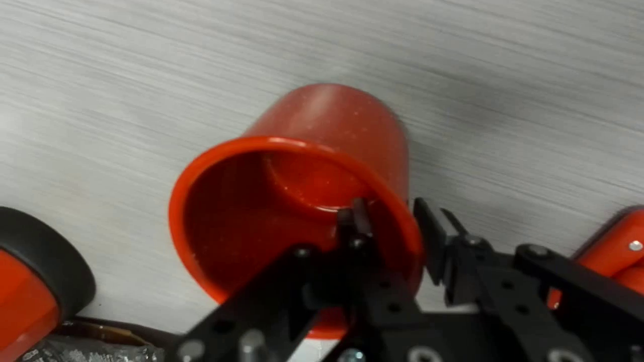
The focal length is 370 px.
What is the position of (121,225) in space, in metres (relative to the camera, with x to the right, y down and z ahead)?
(-0.142, 0.030, 0.258)

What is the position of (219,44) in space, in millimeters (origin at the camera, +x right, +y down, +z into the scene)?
(-50, -66, 177)

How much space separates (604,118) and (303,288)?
14.5cm

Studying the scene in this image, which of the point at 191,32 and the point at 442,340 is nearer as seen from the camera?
the point at 442,340

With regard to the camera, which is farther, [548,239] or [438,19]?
[548,239]

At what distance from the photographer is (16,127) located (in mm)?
233

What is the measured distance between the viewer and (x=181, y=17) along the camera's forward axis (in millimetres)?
175

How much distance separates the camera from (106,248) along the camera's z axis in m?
0.275

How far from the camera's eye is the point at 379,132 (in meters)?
0.139

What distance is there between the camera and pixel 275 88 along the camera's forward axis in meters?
0.182

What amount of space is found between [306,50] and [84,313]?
1.010 feet

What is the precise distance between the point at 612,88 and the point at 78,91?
26.2cm

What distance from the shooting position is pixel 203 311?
11.45 inches

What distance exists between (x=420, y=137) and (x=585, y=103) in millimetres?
68

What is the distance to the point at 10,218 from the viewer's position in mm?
268

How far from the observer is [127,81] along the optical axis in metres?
0.198

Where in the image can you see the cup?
(302,115)

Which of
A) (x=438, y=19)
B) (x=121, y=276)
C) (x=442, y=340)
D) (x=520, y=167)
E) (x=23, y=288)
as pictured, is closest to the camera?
(x=442, y=340)
